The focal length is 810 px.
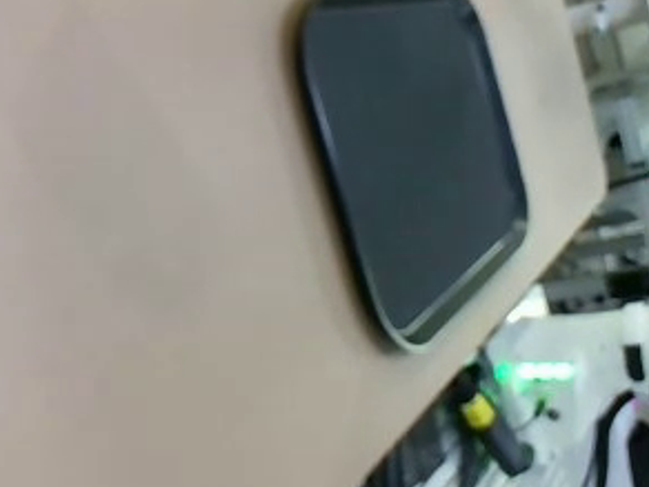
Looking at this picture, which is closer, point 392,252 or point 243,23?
point 243,23

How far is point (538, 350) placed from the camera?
1060mm

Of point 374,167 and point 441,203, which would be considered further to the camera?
point 441,203

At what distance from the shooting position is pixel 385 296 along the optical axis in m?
0.561

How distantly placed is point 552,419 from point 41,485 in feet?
2.864

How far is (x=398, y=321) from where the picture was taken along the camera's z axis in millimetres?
571

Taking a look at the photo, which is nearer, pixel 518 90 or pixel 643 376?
pixel 518 90

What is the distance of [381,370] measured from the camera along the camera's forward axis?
0.543 metres

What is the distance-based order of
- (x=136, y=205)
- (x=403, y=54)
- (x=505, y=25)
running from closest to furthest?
(x=136, y=205)
(x=403, y=54)
(x=505, y=25)

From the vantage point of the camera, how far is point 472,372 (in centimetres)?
91.8

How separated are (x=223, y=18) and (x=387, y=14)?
206 mm

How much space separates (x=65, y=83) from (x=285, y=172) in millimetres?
167

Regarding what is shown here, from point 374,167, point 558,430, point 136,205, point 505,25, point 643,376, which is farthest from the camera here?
point 558,430

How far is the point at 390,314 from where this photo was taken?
1.841ft

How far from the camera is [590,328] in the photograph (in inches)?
40.60

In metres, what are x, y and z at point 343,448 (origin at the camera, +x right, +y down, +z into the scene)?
(0.009, 0.127, 0.495)

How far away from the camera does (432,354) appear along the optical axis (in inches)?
23.79

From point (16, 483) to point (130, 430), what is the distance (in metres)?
0.067

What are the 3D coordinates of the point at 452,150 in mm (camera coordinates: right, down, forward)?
(109, -80, 686)

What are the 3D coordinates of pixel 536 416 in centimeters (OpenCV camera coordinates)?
(27.9, 23.5, 104.4)

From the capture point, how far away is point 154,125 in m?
0.404

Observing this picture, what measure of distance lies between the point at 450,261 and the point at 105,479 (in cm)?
38.2

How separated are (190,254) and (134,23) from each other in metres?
0.121
